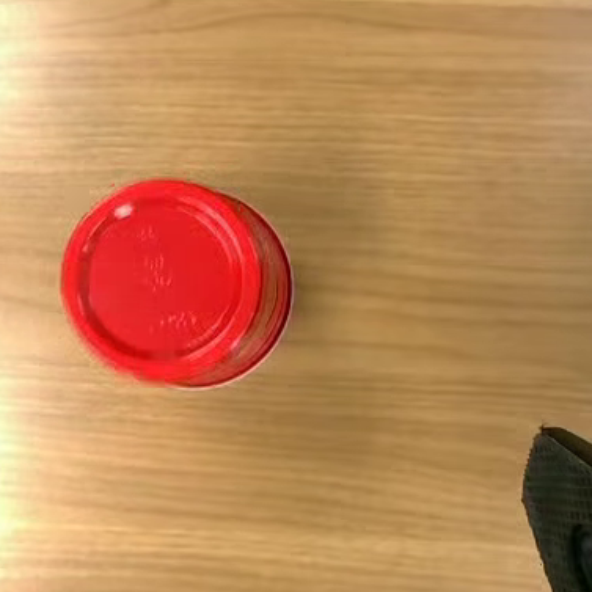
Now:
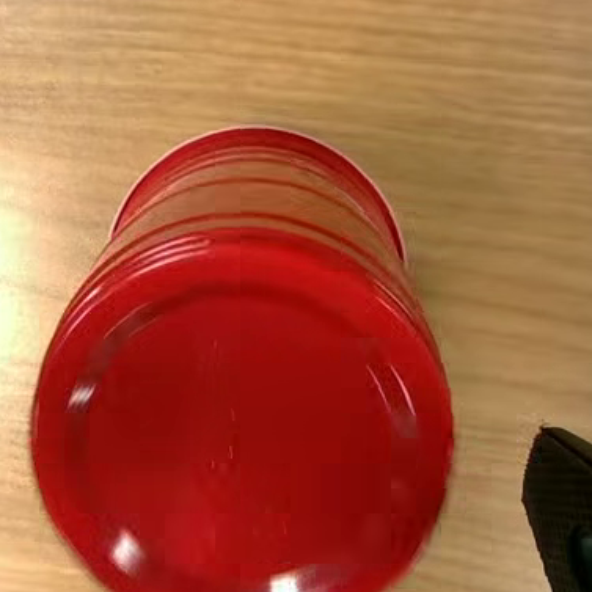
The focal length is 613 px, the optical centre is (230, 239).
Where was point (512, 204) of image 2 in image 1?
[356, 223]
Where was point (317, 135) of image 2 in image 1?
[227, 190]
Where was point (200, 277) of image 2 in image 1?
[142, 198]
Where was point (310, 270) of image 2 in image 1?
[190, 191]
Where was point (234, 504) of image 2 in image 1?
[166, 311]
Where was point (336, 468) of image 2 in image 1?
[213, 288]
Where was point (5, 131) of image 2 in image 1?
[27, 203]
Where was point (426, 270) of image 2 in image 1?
[307, 271]
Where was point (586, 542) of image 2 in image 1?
on the gripper
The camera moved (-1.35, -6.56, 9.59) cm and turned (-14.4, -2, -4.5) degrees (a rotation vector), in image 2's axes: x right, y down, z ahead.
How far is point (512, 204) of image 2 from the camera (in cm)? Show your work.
Match in image 1: (356, 223)
Lens distortion: small
With the camera's turn undone = (356, 223) rotated by (14.4, 2, 4.5) degrees = (391, 75)
Shift in y = 75 - 204 = -129 px
Pixels from centre = 75 - 239 = -164 px
Depth = (focal length * move down - pixels from centre * move ahead) / shift = (613 * (-6.56) - (-164) * 9.59) / (-129) = (-4021.28 - (-1572.76)) / (-129) = -2448.52 / (-129) = 19.0 cm
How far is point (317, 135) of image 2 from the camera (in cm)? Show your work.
Match in image 1: (227, 190)
Lens distortion: small
With the camera's turn undone = (227, 190) rotated by (14.4, 2, 4.5) degrees = (259, 29)
Shift in y = 29 - 135 = -106 px
Pixels from centre = 29 - 239 = -210 px
Depth = (focal length * move down - pixels from centre * move ahead) / shift = (613 * (-6.56) - (-210) * 9.59) / (-106) = (-4021.28 - (-2013.9)) / (-106) = -2007.38 / (-106) = 18.9 cm
